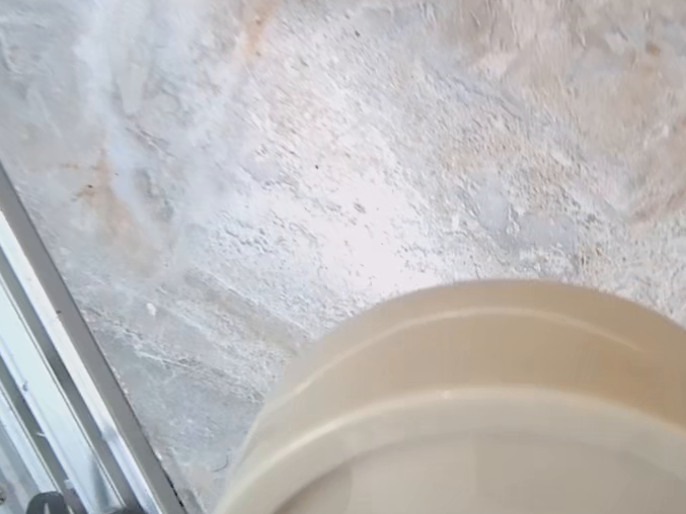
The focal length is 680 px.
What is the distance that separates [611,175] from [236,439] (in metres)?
0.199

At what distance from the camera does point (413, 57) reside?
250 millimetres

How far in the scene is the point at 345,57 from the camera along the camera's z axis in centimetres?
26.1

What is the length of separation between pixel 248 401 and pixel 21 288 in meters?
0.114

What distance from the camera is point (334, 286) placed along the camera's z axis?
0.291 metres

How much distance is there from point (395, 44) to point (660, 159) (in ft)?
0.346

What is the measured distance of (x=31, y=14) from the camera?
0.311 meters

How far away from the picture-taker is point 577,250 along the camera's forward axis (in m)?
0.246

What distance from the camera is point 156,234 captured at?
31.8cm

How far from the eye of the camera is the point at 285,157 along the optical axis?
28.3 cm

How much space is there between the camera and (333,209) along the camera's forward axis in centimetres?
28.1

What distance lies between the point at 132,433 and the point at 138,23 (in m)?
0.174

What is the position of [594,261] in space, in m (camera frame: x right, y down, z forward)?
(0.095, 0.002, 0.244)

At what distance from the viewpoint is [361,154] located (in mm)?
270

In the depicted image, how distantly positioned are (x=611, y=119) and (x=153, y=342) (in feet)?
0.720

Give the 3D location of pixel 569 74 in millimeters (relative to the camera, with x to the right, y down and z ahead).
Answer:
(81, -61, 228)

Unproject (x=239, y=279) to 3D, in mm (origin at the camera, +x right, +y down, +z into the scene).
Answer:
(-39, 7, 309)
